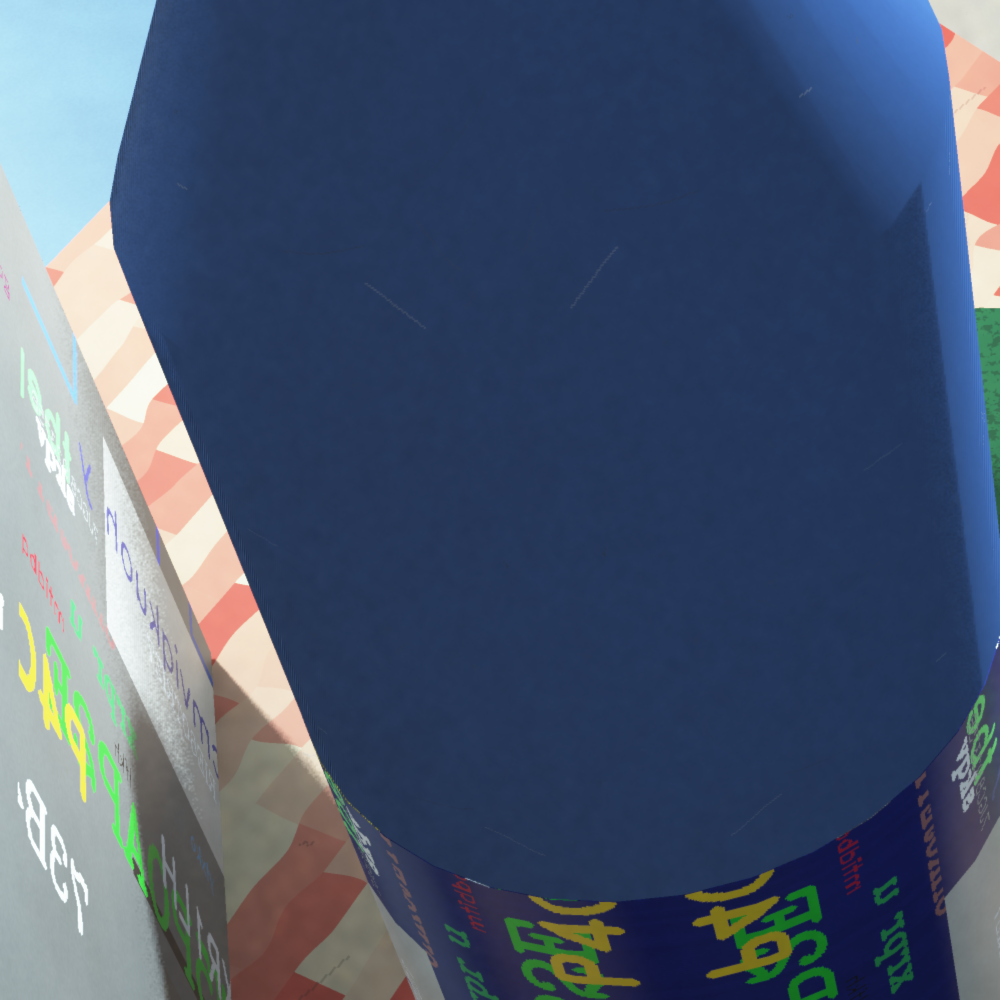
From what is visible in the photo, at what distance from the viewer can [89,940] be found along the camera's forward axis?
40.9 centimetres

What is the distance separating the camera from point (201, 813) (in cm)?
51.5

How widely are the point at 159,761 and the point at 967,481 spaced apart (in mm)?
223

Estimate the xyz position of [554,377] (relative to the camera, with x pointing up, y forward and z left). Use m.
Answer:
(0.011, 0.254, -0.005)

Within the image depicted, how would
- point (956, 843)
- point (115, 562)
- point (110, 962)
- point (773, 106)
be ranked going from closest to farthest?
1. point (773, 106)
2. point (956, 843)
3. point (110, 962)
4. point (115, 562)

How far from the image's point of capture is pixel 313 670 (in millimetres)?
305

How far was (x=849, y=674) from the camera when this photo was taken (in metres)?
0.294

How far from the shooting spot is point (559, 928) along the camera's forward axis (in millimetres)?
317

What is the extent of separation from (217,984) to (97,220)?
0.785 ft

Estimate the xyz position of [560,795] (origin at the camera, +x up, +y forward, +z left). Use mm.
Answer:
(-32, 298, -7)

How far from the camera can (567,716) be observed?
28.7 cm

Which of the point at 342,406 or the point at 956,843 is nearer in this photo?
the point at 342,406

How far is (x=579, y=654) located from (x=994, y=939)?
9.8cm

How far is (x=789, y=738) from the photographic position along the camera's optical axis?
295 millimetres

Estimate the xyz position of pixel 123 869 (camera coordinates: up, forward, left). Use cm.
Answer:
(-5.9, 44.1, 6.0)

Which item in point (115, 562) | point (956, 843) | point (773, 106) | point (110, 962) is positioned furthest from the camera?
point (115, 562)

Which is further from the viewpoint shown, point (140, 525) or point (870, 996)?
point (140, 525)

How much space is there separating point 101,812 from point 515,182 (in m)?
0.212

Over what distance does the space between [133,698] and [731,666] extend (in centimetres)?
21.3

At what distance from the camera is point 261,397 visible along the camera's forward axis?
265mm

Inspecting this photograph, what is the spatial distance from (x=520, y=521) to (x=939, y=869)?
0.090 meters

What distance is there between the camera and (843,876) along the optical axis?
1.035ft
